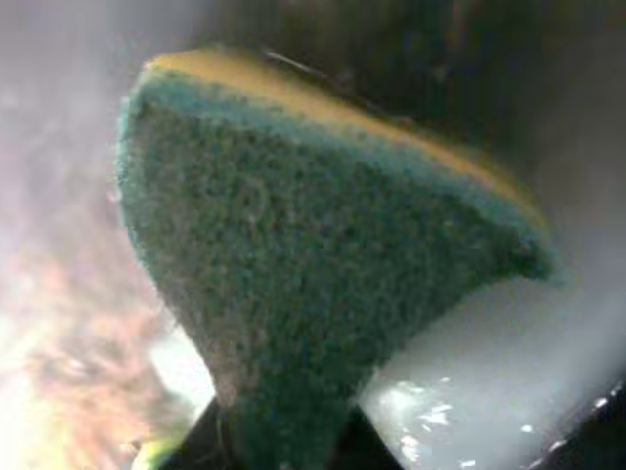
distance camera the sponge at pixel (307, 261)
Use cm. Roughly is fine. Somewhere near 7 centimetres.
Depth of the spot at pixel (291, 239) from the viewer? Use cm. Roughly is fine. Roughly 7 centimetres from the viewpoint.
distance camera the spot at pixel (355, 242)
Use cm. Roughly is fine. Somewhere near 7 centimetres.
Any idea how far the spot at pixel (291, 239) is from the spot at pixel (226, 455)? Use cm. Roughly is fine. Roughly 3 centimetres.
Compute the depth of the spot at pixel (226, 455) in camera coordinates. Use cm. Roughly is fine. The camera is 6 centimetres from the spot at pixel (226, 455).
